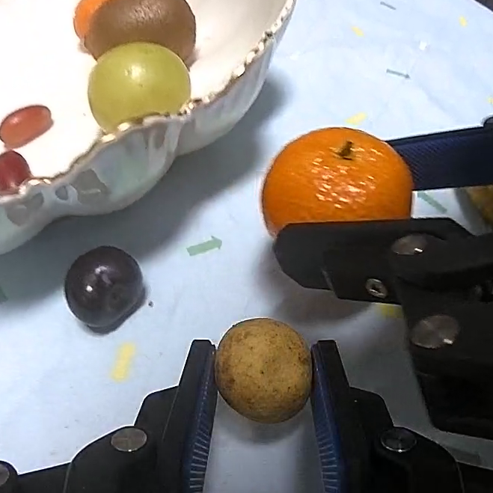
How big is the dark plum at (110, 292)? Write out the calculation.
Physical span ≈ 2.7 cm
Edges: (76, 259), (131, 313)
Span in the image = √((131 − 76)² + (313 − 259)²) = 77 px
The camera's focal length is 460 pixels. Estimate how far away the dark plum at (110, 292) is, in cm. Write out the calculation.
Distance = focal length × physical span ÷ span in the image = 460 × 2.7 ÷ 77 = 16.1 cm
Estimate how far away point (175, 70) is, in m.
0.188
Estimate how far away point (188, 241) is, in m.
0.185
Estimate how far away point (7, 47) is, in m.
0.274
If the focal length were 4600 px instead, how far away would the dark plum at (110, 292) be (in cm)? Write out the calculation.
Distance = focal length × physical span ÷ span in the image = 4600 × 2.7 ÷ 77 = 161.3 cm
